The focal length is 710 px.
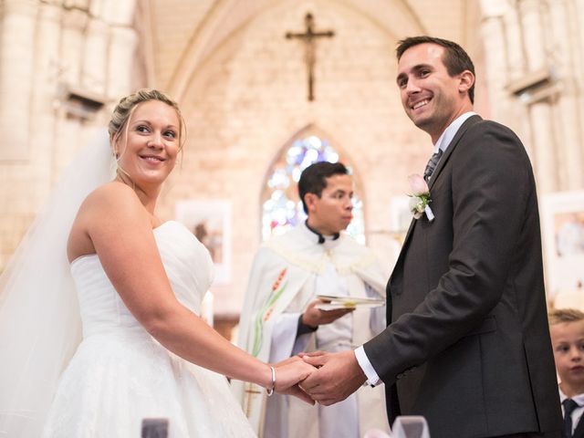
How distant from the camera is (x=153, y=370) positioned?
2.24 meters

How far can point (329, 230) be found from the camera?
4520 millimetres

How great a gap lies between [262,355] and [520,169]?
2.26 m

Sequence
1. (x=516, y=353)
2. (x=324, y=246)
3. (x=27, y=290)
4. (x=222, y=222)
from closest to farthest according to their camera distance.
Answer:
(x=516, y=353) → (x=27, y=290) → (x=324, y=246) → (x=222, y=222)

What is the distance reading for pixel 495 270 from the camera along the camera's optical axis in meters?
2.14

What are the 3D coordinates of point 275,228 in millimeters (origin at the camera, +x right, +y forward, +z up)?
(-300, 12586, -170)

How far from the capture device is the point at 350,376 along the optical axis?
2.36 meters

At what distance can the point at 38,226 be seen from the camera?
8.93 ft

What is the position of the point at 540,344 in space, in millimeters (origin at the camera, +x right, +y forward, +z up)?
(763, 2170, -385)

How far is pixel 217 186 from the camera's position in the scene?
1261 cm

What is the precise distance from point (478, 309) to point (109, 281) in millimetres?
1167

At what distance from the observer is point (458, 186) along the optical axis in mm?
2283

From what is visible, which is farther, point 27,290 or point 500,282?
point 27,290

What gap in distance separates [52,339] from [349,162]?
10.6m

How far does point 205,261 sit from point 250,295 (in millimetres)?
1990

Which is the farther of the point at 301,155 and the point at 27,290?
the point at 301,155

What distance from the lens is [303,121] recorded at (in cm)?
1298

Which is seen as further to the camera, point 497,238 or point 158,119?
point 158,119

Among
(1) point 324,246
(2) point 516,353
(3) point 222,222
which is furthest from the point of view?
(3) point 222,222

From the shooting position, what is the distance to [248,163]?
12.7 meters

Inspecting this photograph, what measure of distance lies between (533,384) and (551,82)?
22.0 ft

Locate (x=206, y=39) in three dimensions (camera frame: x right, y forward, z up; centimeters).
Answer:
(-154, 1276, 323)

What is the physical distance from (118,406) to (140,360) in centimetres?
17
